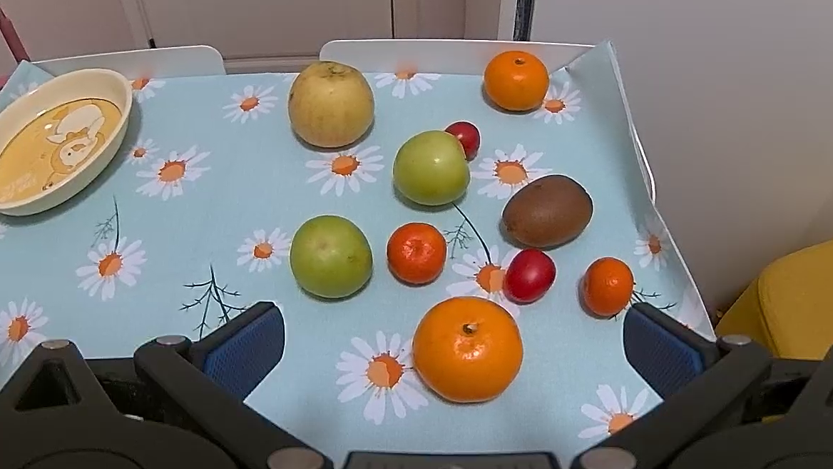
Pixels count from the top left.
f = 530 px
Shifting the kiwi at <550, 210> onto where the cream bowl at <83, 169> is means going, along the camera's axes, 376 mm left, 30 mm up and 12 mm forward.
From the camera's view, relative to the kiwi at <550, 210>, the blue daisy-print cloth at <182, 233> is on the left.
